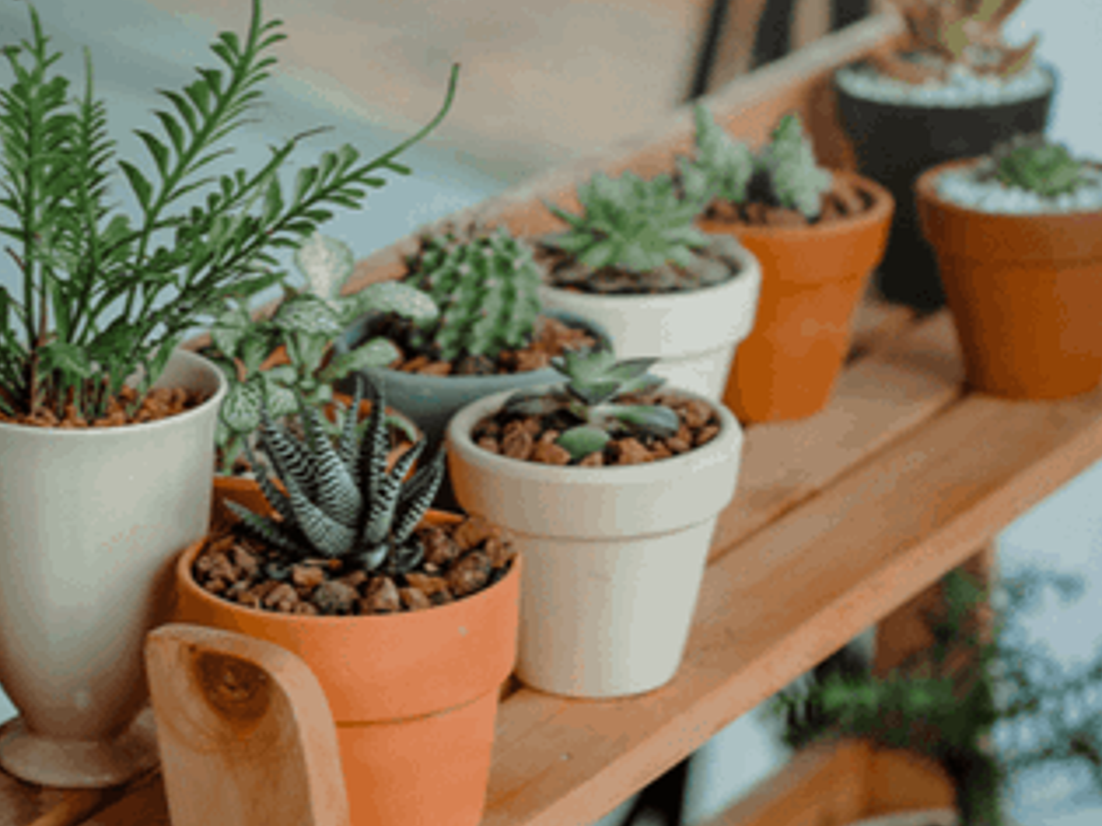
[request] Let me know whether the black plastic pot at x=918, y=152 is farther from the camera than 180 centimeters. Return a boolean.
[reply] false
[request] How far away from the viewer does the dark gray pot at x=453, y=386 sit (cm)?
[reply] roughly 103.6 centimeters
[request] Say the depth of the potted plant at x=75, y=362. Give it in cm.
[reply] roughly 85.6 centimeters
